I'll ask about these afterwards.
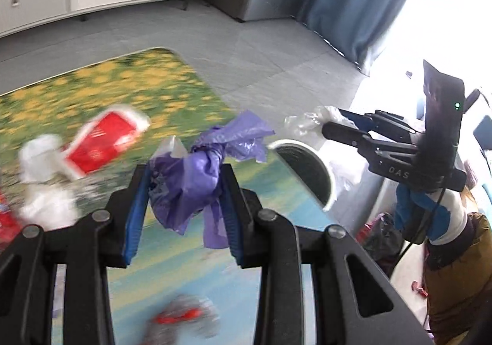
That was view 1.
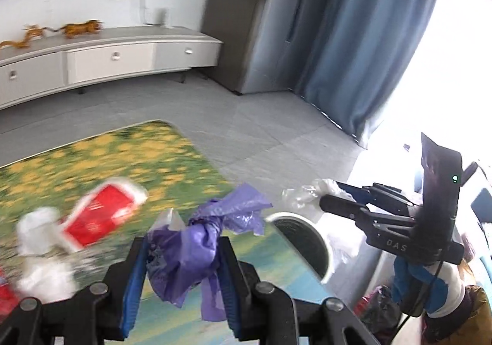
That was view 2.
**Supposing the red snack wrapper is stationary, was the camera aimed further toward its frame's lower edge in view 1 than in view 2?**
Yes.

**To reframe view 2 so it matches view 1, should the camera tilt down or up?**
Down.

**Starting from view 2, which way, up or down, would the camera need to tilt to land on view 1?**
Down.

